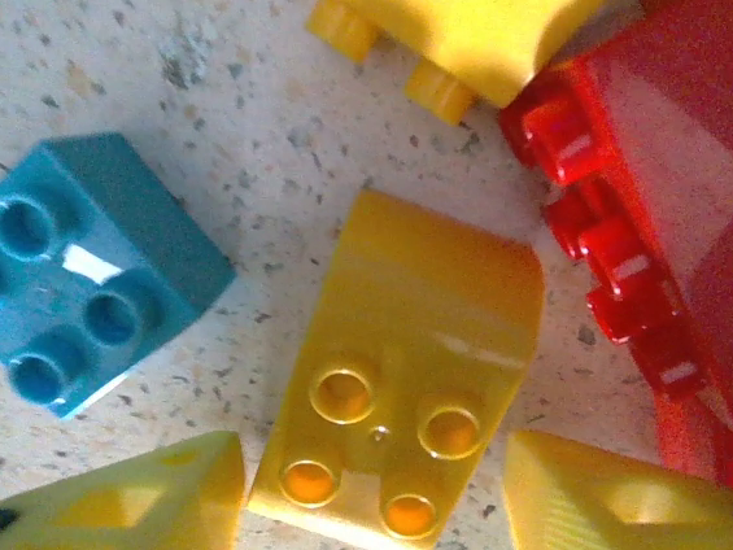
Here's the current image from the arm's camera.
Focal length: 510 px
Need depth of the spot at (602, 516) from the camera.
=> About 6.1cm.
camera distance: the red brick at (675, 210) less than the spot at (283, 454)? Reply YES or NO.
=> YES.
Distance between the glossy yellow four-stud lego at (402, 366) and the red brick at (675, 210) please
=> About 3.8cm.
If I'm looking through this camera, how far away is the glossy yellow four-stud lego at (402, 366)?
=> About 7.1cm.
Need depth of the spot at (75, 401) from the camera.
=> About 7.8cm.
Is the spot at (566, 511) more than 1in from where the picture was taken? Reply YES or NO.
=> YES.
